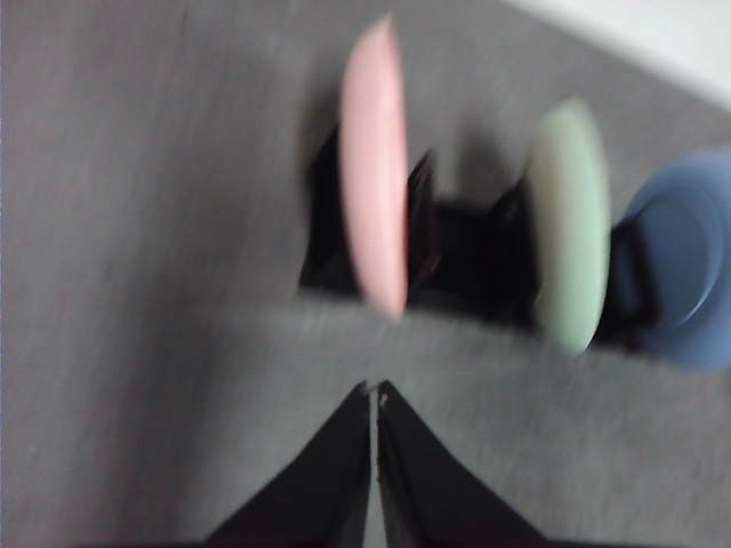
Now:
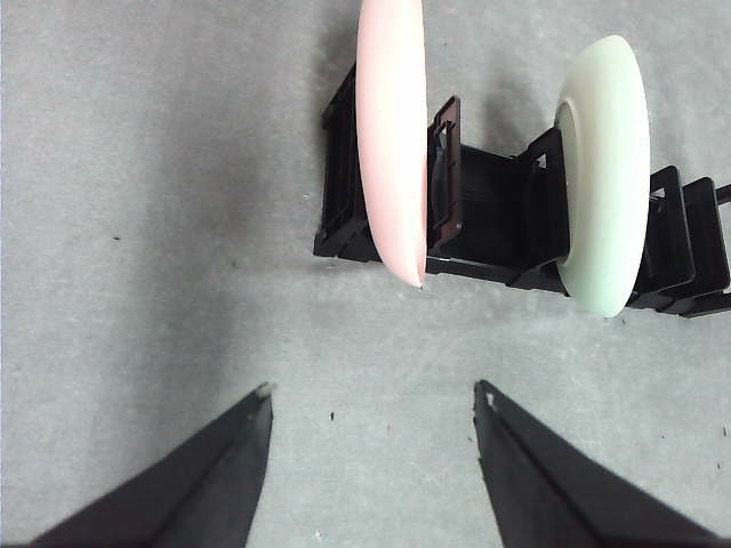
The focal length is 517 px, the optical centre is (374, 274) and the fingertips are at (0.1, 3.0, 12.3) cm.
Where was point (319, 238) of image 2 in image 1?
[304, 273]
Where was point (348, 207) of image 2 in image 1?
[332, 245]
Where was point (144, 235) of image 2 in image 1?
[137, 269]
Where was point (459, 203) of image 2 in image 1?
[437, 243]
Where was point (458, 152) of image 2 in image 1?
[435, 199]
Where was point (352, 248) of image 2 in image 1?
[336, 281]
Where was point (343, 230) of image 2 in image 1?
[327, 266]
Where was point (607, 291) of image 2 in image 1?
[574, 325]
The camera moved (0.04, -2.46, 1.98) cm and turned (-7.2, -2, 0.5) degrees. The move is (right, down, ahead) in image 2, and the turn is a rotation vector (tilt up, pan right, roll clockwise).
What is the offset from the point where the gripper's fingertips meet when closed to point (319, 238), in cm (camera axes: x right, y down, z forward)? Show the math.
In image 1: (304, 273)
Lens distortion: small
With the camera's turn undone = (304, 273) rotated by (7.2, 2, -0.5) degrees = (322, 208)
Disparity in y = 208 − 238 = -30 px
Pixels from centre = 208 − 274 = -66 px
Depth = (focal length × move down − pixels from centre × move ahead) ÷ disparity = (517 × (-2.46) − (-66) × 1.98) ÷ (-30) = (-1271.82 − (-130.68)) ÷ (-30) = -1141.14 ÷ (-30) = 38.0 cm
Right of the camera = (x − centre x) × depth ÷ focal length = (319 − 374) × 38.0 ÷ 517 = -4.0 cm
Down from the camera = (y − centre y) × depth ÷ focal length = (238 − 274) × 38.0 ÷ 517 = -2.6 cm
From the fingertips = (right, down, depth) − fingertips = (-4.0, -2.6, 38.0) − (0.1, 3.0, 12.3) = (-4.1, -5.6, 25.7) cm
Would closing now pinch that exact spot? no
